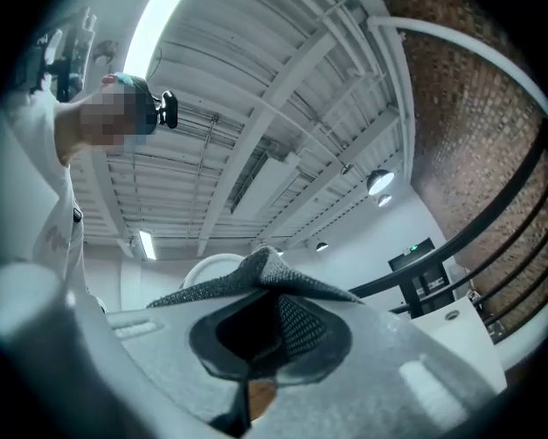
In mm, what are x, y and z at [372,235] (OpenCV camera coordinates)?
(4071, 669, 4694)

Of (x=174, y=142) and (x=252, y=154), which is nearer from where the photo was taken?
(x=174, y=142)

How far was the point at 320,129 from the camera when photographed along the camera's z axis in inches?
73.63

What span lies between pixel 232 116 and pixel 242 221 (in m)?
2.600

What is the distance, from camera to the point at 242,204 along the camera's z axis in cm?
239.5

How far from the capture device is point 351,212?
5.413 meters

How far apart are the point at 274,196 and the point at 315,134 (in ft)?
4.389

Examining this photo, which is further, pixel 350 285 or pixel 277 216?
pixel 350 285

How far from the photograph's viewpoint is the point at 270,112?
3.956 ft

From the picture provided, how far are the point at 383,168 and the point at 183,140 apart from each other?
501.9cm

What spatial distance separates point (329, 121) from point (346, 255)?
17.885ft

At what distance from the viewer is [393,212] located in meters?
4.121

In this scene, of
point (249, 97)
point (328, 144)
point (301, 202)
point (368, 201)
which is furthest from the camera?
point (368, 201)

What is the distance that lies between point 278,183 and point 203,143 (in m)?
1.294

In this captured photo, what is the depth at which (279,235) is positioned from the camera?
17.652ft

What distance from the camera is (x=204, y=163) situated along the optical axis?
178.6 cm

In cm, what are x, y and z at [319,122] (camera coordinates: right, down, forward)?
(61.4, -131.2, 150.9)

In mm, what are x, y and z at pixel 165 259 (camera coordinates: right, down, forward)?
(-3153, 1157, 3143)

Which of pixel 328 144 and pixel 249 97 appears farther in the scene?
pixel 328 144

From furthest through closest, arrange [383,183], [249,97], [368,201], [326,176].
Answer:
1. [368,201]
2. [326,176]
3. [383,183]
4. [249,97]

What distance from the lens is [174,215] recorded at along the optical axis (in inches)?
96.42

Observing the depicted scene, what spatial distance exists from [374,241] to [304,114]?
536.5 centimetres

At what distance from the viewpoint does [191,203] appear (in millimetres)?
2352
